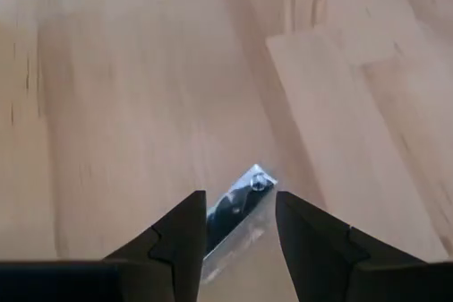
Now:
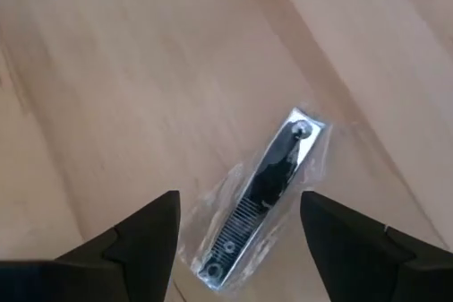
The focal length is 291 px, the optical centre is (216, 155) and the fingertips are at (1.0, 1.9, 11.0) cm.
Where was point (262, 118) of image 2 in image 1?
[230, 165]
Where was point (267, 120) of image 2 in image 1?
[233, 167]
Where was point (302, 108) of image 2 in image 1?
[262, 165]
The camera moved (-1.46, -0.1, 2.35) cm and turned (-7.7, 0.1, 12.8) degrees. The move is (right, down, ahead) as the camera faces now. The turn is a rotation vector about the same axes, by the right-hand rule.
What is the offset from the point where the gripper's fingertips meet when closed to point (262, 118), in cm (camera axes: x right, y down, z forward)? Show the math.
In image 1: (230, 165)
Lens distortion: small
Corrected for the turn = (230, 165) rotated by (7.7, -0.1, -12.8) degrees = (227, 123)
Parallax in x = 227 - 262 = -35 px
Pixels from centre = 227 - 216 = 11 px
Depth = (focal length · move right - pixels from centre · move ahead) / parallax = (291 · (-1.46) - 11 · 2.35) / (-35) = (-424.86 - 25.85) / (-35) = -450.71 / (-35) = 12.9 cm
Right of the camera = (x - centre x) · depth / focal length = (262 - 216) · 12.9 / 291 = 2.0 cm
Down from the camera = (y - centre y) · depth / focal length = (118 - 155) · 12.9 / 291 = -1.6 cm
From the fingertips = (right, down, depth) - fingertips = (2.0, -1.6, 12.9) - (1.0, 1.9, 11.0) = (1.0, -3.5, 1.9) cm
Between the fingers? no
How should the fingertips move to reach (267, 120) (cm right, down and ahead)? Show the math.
In image 1: (233, 167)
Lens distortion: small
Corrected for the turn = (233, 167) rotated by (7.7, -0.1, -12.8) degrees = (230, 124)
Parallax in x = 230 - 267 = -37 px
Pixels from centre = 230 - 216 = 14 px
Depth = (focal length · move right - pixels from centre · move ahead) / parallax = (291 · (-1.46) - 14 · 2.35) / (-37) = (-424.86 - 32.9) / (-37) = -457.76 / (-37) = 12.4 cm
Right of the camera = (x - centre x) · depth / focal length = (267 - 216) · 12.4 / 291 = 2.2 cm
Down from the camera = (y - centre y) · depth / focal length = (120 - 155) · 12.4 / 291 = -1.5 cm
From the fingertips = (right, down, depth) - fingertips = (2.2, -1.5, 12.4) - (1.0, 1.9, 11.0) = (1.2, -3.4, 1.4) cm
Between the fingers? no
